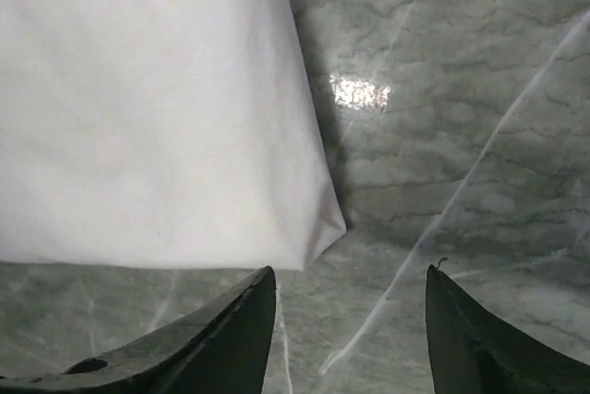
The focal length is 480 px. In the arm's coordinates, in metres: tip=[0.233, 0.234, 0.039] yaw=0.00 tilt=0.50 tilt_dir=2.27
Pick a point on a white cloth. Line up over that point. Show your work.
White cloth: pixel (141, 133)
Going straight down, the gripper lands at: (376, 239)
Gap right in the picture ~ -0.078 m
Gap up in the picture ~ 0.036 m
Picture right, in the arm's axes = (cos(yaw), sin(yaw)) = (cos(0.00), sin(0.00)) = (1.000, 0.000)
Picture up, in the arm's axes = (-sin(yaw), cos(yaw)) = (0.000, 1.000)
Move = gap right * picture right + gap up * picture up = -0.078 * (1.000, 0.000) + 0.036 * (0.000, 1.000) = (-0.078, 0.036) m
Goal = tip + move = (0.233, 0.234) + (-0.078, 0.036) = (0.155, 0.270) m
Distance to move = sqrt((-0.078)**2 + 0.036**2) = 0.086 m
Already lined up (within 0.02 m)? 0.086 >= 0.02, so no
